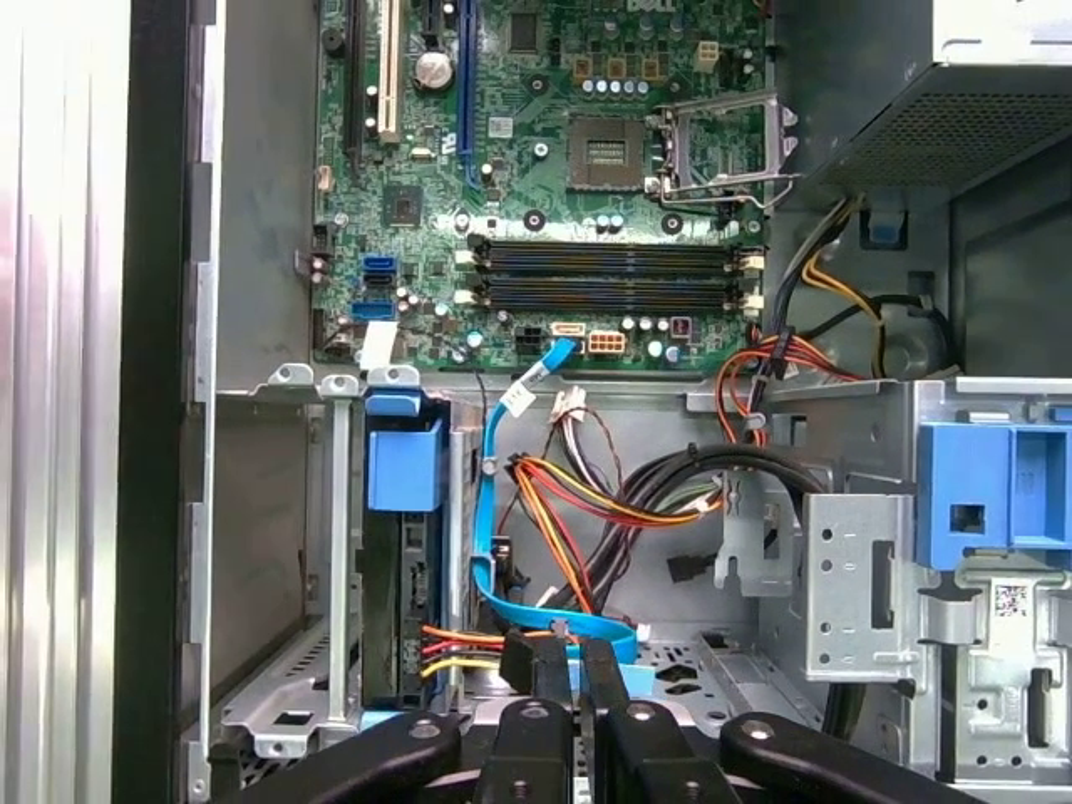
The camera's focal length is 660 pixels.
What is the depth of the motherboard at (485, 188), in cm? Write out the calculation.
Physical span ≈ 23.6 cm
Endpoints: (317, 188), (761, 188)
Apparent span = 761 - 317 = 444 px
Distance from the camera = focal length · physical span / apparent span = 660 · 23.6 / 444 = 35.1 cm
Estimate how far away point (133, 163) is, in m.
0.203
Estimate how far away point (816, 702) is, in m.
0.282
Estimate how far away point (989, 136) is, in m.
0.271
